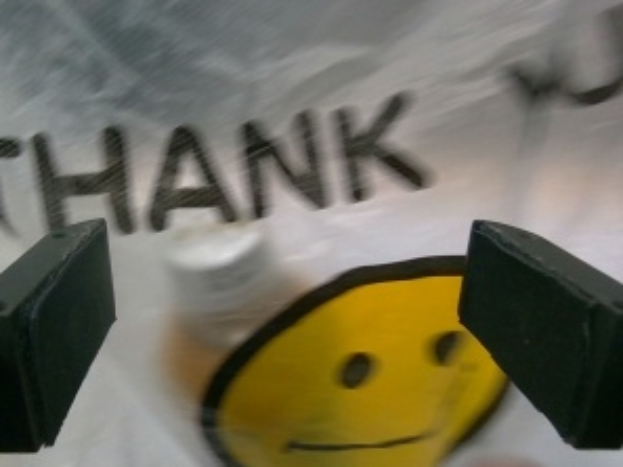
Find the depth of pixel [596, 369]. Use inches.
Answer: 2.9 inches.
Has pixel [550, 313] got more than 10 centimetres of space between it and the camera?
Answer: No.
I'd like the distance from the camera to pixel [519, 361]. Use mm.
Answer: 90 millimetres.
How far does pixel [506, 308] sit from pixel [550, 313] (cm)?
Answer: 1.1 centimetres.
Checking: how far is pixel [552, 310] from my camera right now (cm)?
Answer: 8.1 centimetres.
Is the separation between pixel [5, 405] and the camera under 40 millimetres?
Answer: No.
